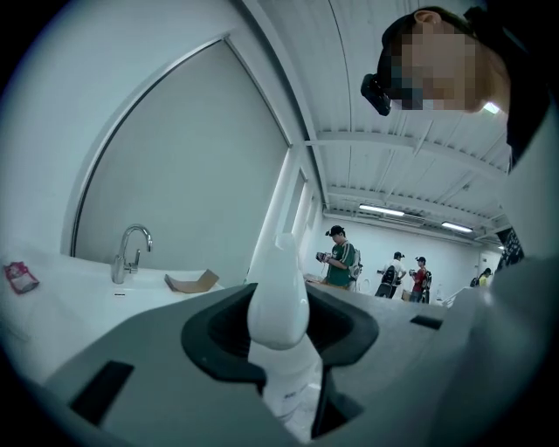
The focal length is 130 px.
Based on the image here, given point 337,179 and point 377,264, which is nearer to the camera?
point 337,179

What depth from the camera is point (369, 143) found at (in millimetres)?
1428

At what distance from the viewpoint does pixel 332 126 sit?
1595 mm

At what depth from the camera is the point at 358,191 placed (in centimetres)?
291.6

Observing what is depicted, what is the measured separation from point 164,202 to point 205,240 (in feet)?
1.384

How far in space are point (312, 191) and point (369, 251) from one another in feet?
9.341

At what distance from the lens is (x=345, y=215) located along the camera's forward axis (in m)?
3.917

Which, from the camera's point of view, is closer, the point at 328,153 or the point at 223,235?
the point at 223,235

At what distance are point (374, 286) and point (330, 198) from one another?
122.50 inches

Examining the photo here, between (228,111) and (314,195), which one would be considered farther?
(314,195)

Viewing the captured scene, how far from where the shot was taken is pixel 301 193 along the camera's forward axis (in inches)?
104.13

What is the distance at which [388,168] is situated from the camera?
1880mm

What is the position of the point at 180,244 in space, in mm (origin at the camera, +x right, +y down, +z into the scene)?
(-671, 146, 752)

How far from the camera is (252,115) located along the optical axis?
104.8cm

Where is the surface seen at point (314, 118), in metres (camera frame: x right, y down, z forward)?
(0.486, -1.479, 1.552)

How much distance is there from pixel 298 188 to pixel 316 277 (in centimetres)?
242.0

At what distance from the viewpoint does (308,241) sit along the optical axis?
3193mm

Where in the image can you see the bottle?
[279, 300]
